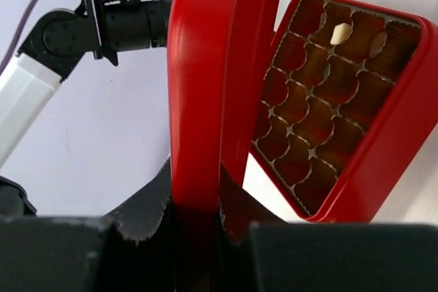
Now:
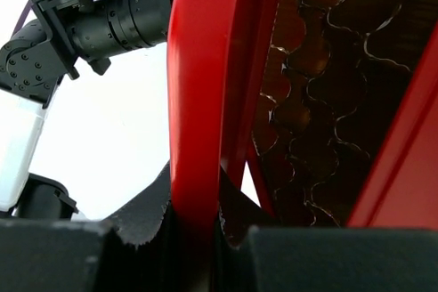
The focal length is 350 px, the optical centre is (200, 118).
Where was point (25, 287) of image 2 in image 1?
on the gripper
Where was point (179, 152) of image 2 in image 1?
moved
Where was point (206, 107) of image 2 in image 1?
moved
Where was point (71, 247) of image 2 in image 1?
on the gripper
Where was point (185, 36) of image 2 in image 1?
moved
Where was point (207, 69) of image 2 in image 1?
moved
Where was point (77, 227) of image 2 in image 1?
on the gripper
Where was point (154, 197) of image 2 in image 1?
on the gripper
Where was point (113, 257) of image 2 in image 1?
on the gripper
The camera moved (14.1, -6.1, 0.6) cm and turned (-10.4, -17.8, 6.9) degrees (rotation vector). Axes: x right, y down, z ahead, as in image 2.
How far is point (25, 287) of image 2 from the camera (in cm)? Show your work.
In image 1: it moves with the camera, so can't triangulate
Estimated depth ~ 3.0 cm
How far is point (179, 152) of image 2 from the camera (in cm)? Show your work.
In image 1: it moved, so can't triangulate
Estimated depth ~ 8.5 cm
